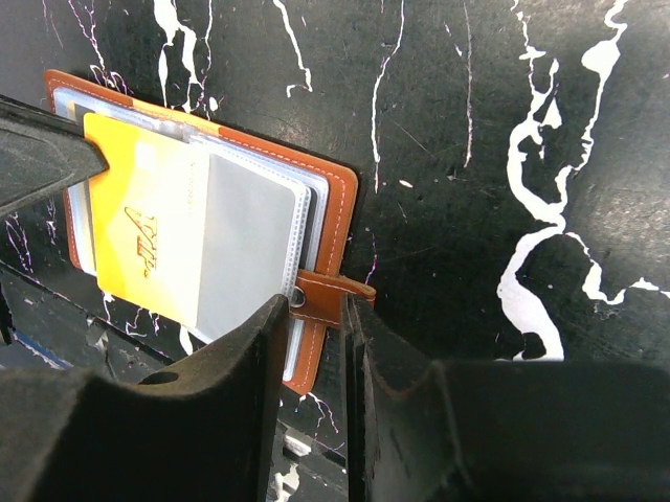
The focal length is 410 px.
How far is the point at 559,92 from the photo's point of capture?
0.101 meters

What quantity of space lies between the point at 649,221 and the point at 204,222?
143 mm

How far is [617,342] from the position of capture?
0.380 feet

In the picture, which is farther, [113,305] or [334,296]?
[113,305]

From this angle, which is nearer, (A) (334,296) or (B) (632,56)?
(B) (632,56)

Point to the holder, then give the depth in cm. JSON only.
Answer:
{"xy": [333, 199], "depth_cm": 13.9}

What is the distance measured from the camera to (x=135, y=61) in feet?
0.537

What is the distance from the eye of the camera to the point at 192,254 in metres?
0.170

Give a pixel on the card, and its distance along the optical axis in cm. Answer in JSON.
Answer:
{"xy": [147, 241], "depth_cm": 17.5}

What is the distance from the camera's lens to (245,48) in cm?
13.8

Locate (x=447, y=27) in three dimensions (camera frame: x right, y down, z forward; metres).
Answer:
(0.029, -0.060, 0.107)

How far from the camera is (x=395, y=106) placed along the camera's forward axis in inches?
4.77

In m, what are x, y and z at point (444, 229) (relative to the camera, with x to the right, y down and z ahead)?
(0.034, -0.008, 0.128)

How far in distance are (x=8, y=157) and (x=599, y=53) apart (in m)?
0.190

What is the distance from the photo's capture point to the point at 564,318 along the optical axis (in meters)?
0.120

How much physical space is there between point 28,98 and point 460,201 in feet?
0.726

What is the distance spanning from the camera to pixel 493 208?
11.9 cm

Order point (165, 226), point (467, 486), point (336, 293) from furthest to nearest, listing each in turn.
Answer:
point (165, 226)
point (336, 293)
point (467, 486)

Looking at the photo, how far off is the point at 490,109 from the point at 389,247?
2.07 inches
